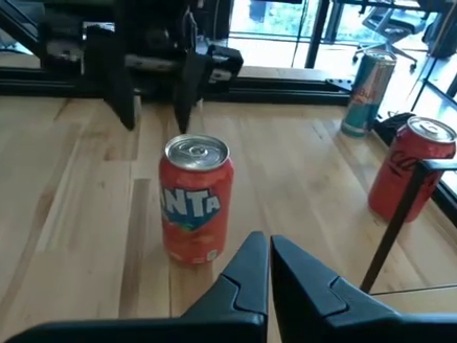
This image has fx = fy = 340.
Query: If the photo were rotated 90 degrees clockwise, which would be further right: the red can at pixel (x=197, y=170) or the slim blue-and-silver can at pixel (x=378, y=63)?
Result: the slim blue-and-silver can
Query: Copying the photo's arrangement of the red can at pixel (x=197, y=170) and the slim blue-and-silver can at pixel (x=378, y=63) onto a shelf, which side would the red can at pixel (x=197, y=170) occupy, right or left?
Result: left
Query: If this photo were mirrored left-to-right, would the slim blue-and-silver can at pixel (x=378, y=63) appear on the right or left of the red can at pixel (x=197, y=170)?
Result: left
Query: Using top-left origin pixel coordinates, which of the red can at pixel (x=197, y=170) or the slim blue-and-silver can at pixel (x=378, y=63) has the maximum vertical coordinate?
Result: the red can
